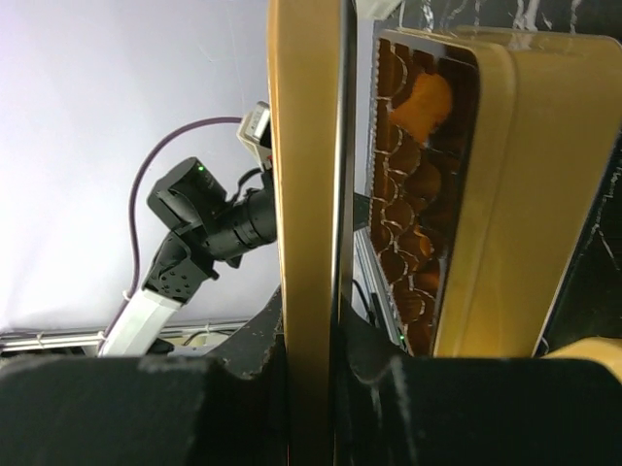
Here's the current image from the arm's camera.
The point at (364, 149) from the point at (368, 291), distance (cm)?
25.5 cm

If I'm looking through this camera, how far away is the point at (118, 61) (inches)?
23.9 in

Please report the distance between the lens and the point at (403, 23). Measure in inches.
15.9 in

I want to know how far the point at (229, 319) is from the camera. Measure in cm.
97.5 cm

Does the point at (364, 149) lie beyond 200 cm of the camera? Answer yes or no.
No

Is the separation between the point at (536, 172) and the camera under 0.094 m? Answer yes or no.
No

